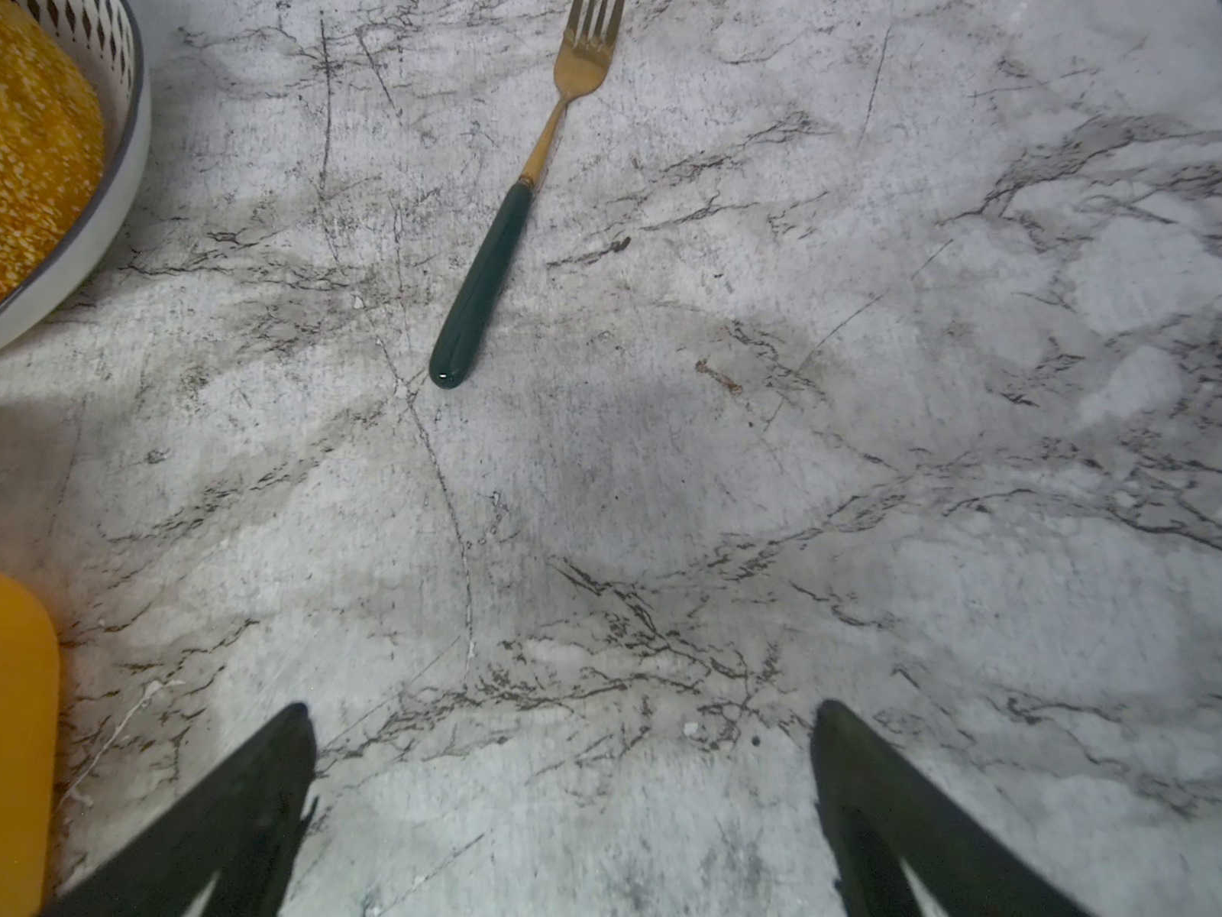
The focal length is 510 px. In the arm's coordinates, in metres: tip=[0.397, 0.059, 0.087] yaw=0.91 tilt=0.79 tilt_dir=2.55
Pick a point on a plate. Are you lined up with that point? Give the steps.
Plate: at (119, 182)
Where the gripper would land, going straight down: (583, 692)
Gap right in the image: about -0.171 m
Gap up in the image: about 0.165 m
Image right, in the arm's axes = (cos(yaw), sin(yaw)) = (cos(0.91), sin(0.91)) = (0.614, 0.790)
Image up, in the arm's axes = (-sin(yaw), cos(yaw)) = (-0.790, 0.614)
Move = gap right * image right + gap up * image up = -0.171 * (0.614, 0.790) + 0.165 * (-0.790, 0.614) = (-0.235, -0.034) m
Target = tip + move = (0.397, 0.059) + (-0.235, -0.034) = (0.162, 0.025) m
Distance to move = sqrt((-0.235)^2 + (-0.034)^2) = 0.237 m
Lined up (within 0.02 m)? 0.237 >= 0.02, so no
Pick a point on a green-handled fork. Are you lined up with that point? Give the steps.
Green-handled fork: at (492, 262)
Where the gripper would land, going straight down: (583, 692)
Gap right in the image: about -0.034 m
Gap up in the image: about 0.145 m
Image right, in the arm's axes = (cos(yaw), sin(yaw)) = (cos(0.91), sin(0.91)) = (0.614, 0.790)
Image up, in the arm's axes = (-sin(yaw), cos(yaw)) = (-0.790, 0.614)
Move = gap right * image right + gap up * image up = -0.034 * (0.614, 0.790) + 0.145 * (-0.790, 0.614) = (-0.135, 0.062) m
Target = tip + move = (0.397, 0.059) + (-0.135, 0.062) = (0.262, 0.121) m
Distance to move = sqrt((-0.135)^2 + 0.062^2) = 0.149 m
Lined up (within 0.02 m)? 0.149 >= 0.02, so no
